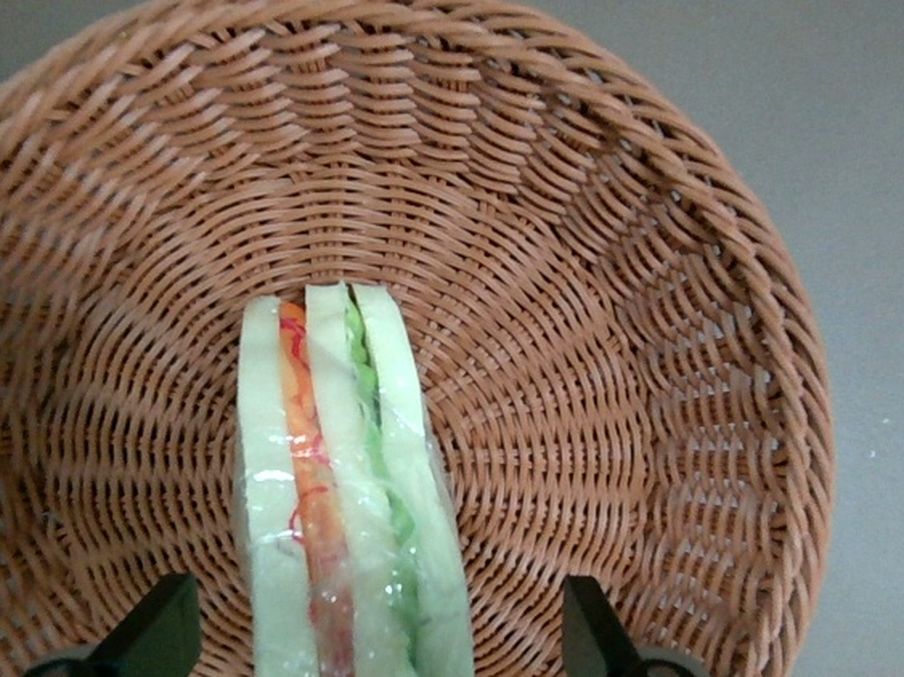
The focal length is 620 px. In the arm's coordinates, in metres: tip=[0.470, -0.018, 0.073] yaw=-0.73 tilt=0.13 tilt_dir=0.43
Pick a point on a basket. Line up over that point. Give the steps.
Basket: at (636, 320)
Where the gripper would land: (385, 592)
Error right in the image ≈ 0.087 m
Error up in the image ≈ 0.075 m
Image right, in the arm's axes = (cos(yaw), sin(yaw)) = (cos(-0.73), sin(-0.73)) = (0.745, -0.667)
Image up, in the arm's axes = (-sin(yaw), cos(yaw)) = (0.667, 0.745)
Move = error right × image right + error up × image up = 0.087 × (0.745, -0.667) + 0.075 × (0.667, 0.745) = (0.115, -0.002) m
New position = tip + move = (0.470, -0.018) + (0.115, -0.002) = (0.585, -0.020) m
Distance to move = √(0.115² + (-0.002)²) = 0.115 m
Lined up before moving (within 0.02 m)? 0.115 ≥ 0.02, so no
